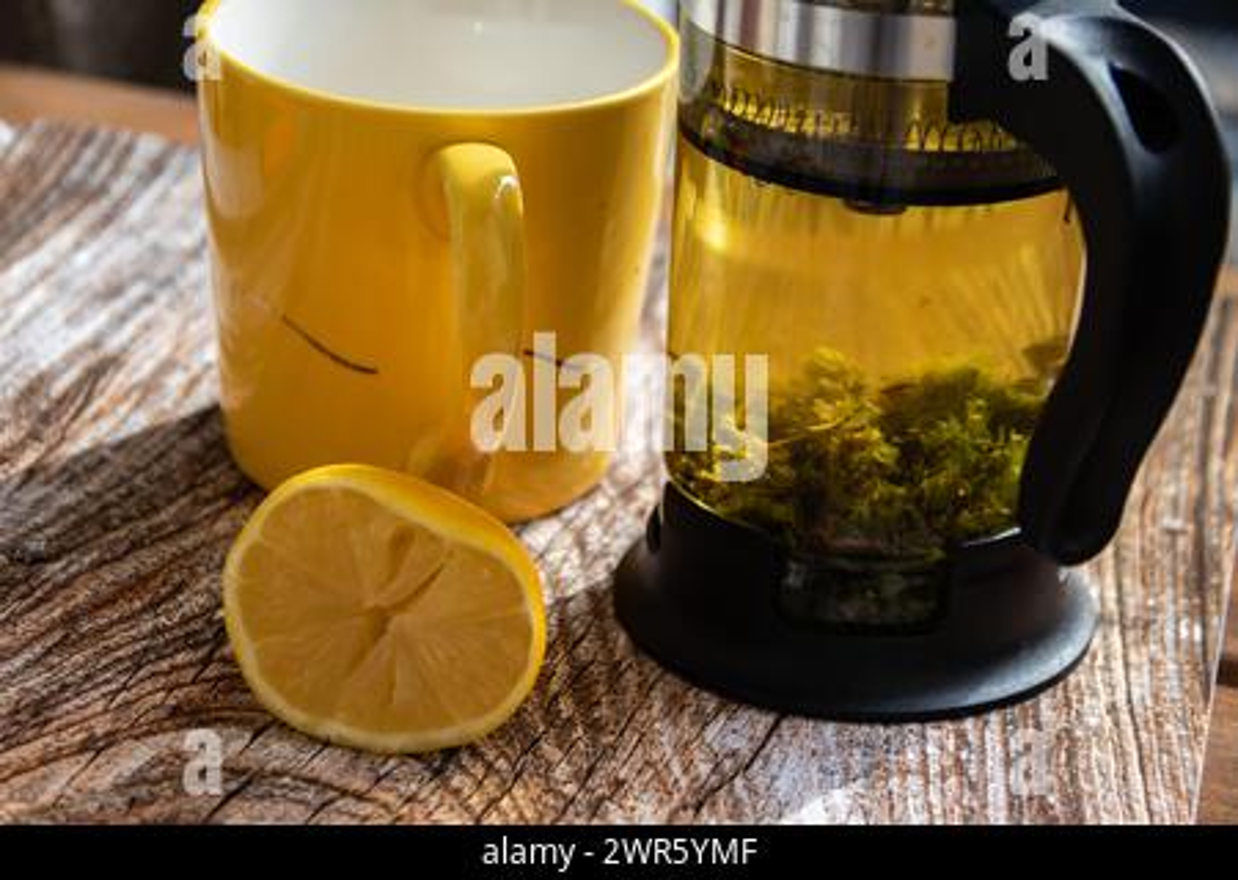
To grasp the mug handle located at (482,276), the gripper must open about 1.4 cm.
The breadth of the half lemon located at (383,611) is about 6.3 cm.
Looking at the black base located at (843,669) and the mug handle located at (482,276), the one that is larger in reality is the black base.
